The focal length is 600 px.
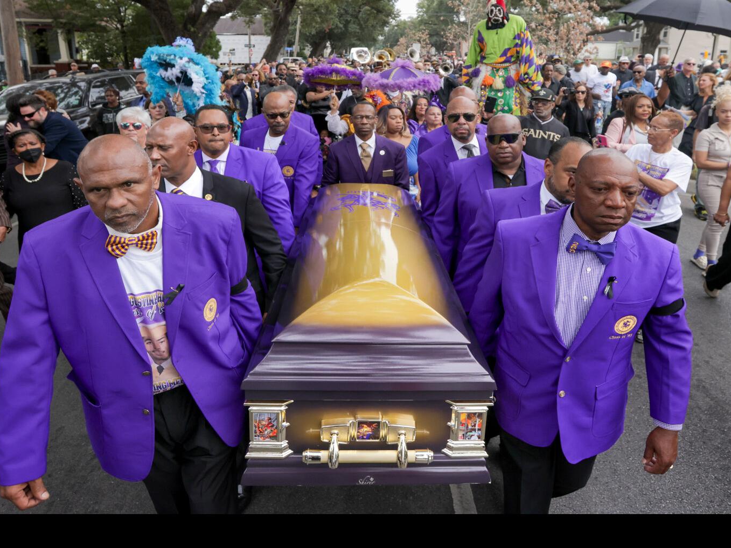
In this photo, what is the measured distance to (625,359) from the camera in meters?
2.22

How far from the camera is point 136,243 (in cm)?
191

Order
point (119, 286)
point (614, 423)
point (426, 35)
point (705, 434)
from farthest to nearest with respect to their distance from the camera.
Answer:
1. point (426, 35)
2. point (705, 434)
3. point (614, 423)
4. point (119, 286)

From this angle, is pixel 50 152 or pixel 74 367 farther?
pixel 50 152

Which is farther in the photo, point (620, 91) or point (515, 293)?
point (620, 91)

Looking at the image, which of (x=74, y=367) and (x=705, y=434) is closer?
(x=74, y=367)

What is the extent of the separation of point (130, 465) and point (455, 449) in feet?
3.80

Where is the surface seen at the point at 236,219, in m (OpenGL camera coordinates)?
(-0.48, 0.20, -2.19)

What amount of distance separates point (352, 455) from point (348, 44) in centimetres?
5796

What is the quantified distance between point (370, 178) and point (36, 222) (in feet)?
7.84

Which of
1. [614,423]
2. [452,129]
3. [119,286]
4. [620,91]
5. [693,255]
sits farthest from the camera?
[620,91]

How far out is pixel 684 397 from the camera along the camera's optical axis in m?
2.17

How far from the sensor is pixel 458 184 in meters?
3.52

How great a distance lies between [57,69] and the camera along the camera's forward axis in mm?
29427

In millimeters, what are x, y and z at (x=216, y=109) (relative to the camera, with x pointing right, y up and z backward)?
(-930, 1028, -3682)

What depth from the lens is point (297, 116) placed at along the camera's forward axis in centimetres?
572

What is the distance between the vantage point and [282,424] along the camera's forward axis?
6.81 ft

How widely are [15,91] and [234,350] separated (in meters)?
9.71

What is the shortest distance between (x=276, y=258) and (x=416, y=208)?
1301 mm

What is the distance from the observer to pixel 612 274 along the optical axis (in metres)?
2.07

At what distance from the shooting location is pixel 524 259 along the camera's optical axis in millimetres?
2166

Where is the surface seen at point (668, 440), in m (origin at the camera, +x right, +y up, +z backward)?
(1.10, -0.60, -2.20)

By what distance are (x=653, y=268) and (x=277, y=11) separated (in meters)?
23.3
